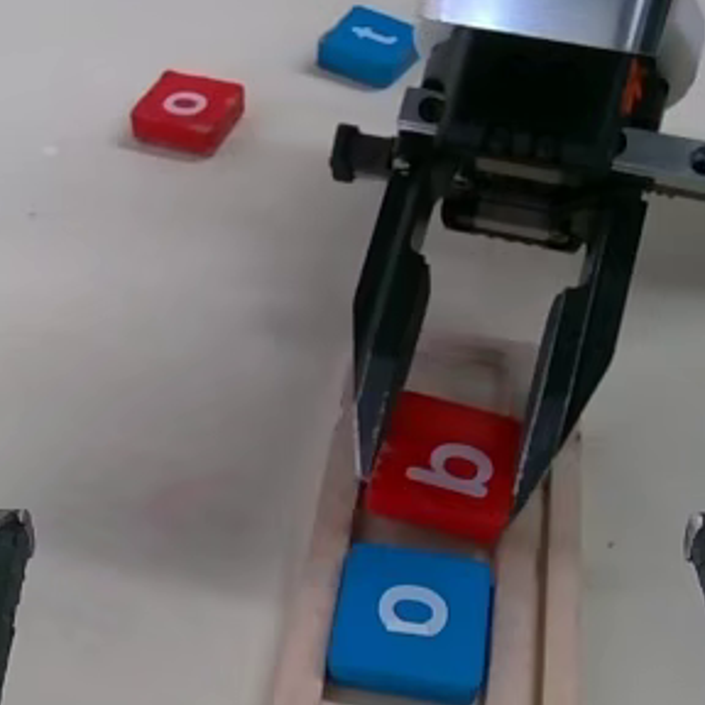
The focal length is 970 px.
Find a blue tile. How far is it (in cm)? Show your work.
Pixel: (412, 615)
Edge pixels: (337, 610), (487, 635)
Apparent size = sqrt((487 - 337)^2 + (635 - 610)^2) = 152 px
Real size: about 3.1 cm
Depth = focal length * real size / apparent size = 970 * 3.1 / 152 = 19.8 cm
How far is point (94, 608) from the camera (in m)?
0.203
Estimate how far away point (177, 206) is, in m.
0.288
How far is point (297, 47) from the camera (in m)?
0.344
